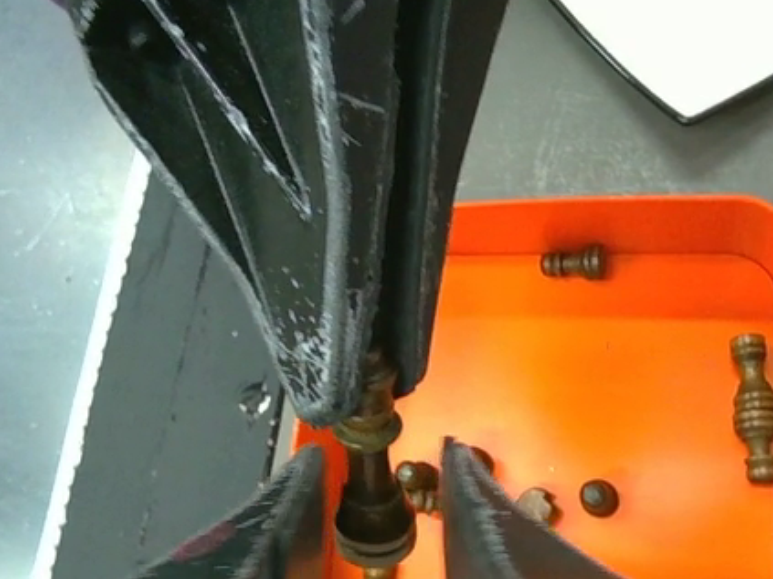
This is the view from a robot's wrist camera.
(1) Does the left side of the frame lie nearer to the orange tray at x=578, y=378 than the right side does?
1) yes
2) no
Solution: 2) no
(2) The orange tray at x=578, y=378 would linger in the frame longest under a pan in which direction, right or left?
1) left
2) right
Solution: 2) right
